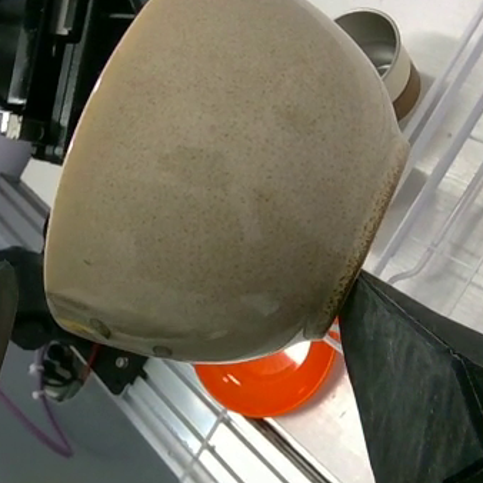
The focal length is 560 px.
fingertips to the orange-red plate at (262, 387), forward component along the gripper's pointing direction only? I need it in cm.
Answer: 11.4 cm ahead.
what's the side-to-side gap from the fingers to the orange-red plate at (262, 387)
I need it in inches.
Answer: Best guess: 2.6 in to the right.
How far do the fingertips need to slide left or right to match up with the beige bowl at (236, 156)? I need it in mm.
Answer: Best guess: 14 mm to the right.
